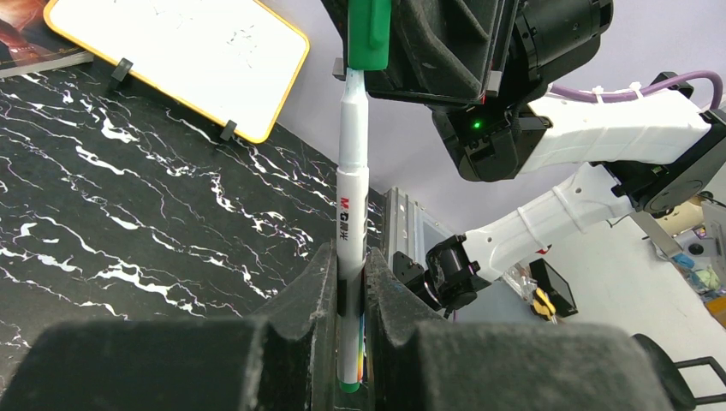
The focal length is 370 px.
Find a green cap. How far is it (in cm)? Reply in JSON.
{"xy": [369, 26], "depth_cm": 9.1}
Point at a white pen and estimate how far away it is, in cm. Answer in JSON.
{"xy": [351, 233], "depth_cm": 11.6}
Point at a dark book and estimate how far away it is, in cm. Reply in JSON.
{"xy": [36, 50], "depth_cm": 42.0}
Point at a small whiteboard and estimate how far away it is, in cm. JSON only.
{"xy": [212, 50], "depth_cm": 53.1}
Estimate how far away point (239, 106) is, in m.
0.545
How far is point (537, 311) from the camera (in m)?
0.887
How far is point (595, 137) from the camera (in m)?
0.316
